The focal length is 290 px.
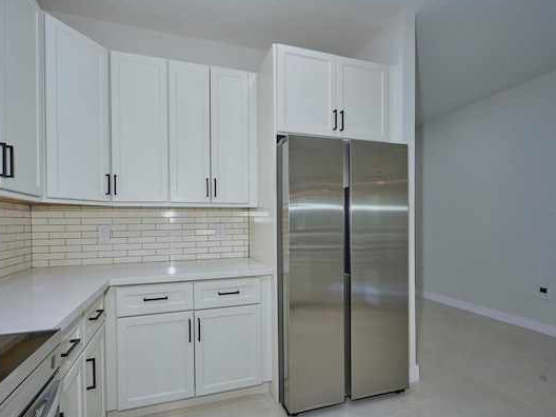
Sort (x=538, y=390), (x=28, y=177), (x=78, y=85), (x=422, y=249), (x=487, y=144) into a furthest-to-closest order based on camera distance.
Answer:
(x=422, y=249)
(x=487, y=144)
(x=538, y=390)
(x=78, y=85)
(x=28, y=177)

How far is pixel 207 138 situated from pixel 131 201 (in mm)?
732

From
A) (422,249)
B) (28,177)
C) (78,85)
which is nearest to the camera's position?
(28,177)

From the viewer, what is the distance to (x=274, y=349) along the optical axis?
6.35 ft

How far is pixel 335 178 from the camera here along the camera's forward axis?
1901 millimetres

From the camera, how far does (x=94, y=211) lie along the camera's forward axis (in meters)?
2.10

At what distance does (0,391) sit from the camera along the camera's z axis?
1.96 ft

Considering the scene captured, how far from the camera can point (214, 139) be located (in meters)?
2.19

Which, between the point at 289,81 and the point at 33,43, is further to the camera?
the point at 289,81

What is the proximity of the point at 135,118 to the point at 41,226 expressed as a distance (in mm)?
1054

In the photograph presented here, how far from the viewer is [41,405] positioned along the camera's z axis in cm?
78

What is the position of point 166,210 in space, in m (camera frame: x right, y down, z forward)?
(-0.93, 0.02, 2.31)

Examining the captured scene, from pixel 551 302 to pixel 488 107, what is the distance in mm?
2343

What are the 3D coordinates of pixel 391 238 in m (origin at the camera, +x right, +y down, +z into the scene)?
(0.77, 0.21, 2.05)

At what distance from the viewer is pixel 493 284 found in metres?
3.75

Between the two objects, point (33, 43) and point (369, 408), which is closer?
point (33, 43)

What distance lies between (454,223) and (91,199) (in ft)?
14.5

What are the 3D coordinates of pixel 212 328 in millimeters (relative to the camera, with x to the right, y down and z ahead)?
(-435, 781, 1831)

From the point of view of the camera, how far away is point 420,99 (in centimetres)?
389

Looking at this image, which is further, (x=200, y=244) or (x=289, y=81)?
(x=200, y=244)

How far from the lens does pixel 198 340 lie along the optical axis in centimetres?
179

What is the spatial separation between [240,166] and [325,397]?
1.71 meters

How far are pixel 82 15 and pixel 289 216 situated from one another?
2.20 metres
